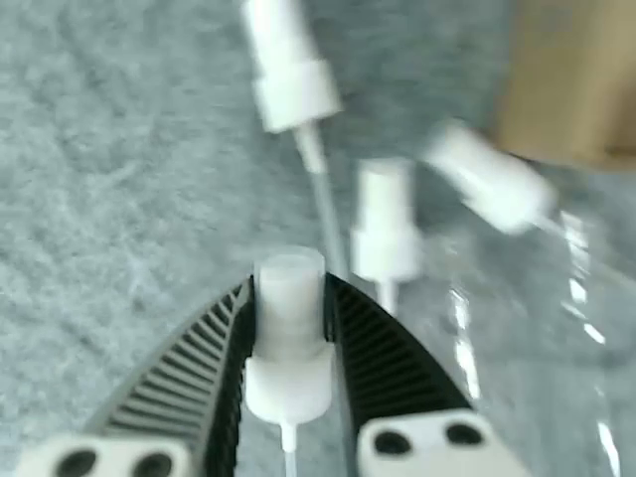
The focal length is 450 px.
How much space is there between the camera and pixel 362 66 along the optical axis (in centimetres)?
15.8

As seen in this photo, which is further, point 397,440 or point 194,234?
point 194,234

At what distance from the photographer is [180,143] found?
16.2 centimetres

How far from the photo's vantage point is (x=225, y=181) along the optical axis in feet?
0.545

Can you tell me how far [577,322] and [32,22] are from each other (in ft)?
0.761

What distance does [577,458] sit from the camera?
0.199m

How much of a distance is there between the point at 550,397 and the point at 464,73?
13.8cm

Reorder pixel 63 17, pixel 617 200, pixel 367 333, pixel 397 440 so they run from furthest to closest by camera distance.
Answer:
pixel 617 200
pixel 63 17
pixel 367 333
pixel 397 440

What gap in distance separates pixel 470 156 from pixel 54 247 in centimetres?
15.5

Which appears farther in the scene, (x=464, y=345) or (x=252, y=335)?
(x=464, y=345)

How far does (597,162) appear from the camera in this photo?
11.7 centimetres

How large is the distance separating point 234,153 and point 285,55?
0.137ft

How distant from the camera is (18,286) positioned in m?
0.173

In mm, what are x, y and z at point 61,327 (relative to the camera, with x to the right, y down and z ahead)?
(-101, 34, 177)

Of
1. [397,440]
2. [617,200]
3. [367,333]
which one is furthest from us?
[617,200]

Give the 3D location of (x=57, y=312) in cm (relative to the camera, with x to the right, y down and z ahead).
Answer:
(-10.2, 2.8, 17.6)

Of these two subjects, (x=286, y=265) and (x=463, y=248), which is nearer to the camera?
(x=286, y=265)

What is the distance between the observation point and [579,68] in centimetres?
11.2

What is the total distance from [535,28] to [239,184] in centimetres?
10.7

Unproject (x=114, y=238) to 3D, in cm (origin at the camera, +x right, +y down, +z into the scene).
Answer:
(-7.6, 0.0, 17.0)

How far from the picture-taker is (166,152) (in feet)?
0.534

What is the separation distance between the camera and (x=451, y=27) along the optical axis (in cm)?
15.6

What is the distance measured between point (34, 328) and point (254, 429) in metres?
0.097
